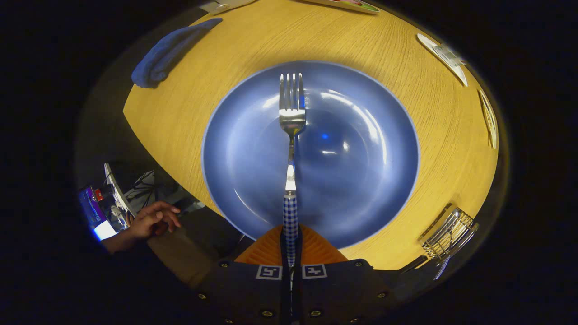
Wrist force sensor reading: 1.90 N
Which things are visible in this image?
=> A fork, a blue plate, a wooden table, a blue cloth, a metal wire holder, a person's hand and part of a gripper are visible.
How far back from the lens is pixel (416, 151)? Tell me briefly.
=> The z-distance from the camera to pixel (416, 151) is 9.6 cm.
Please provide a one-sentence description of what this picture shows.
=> A fisheye view from a gripper shows a fork with a checkered handle held over a round plate on a wooden table, with a person's hand visible at the left.
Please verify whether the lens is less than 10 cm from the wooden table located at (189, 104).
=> No
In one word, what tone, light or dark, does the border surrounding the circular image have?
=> Dark
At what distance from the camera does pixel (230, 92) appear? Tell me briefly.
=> Along the camera's viewing axis, pixel (230, 92) is 10.5 cm out.
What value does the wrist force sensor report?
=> 1.90 N
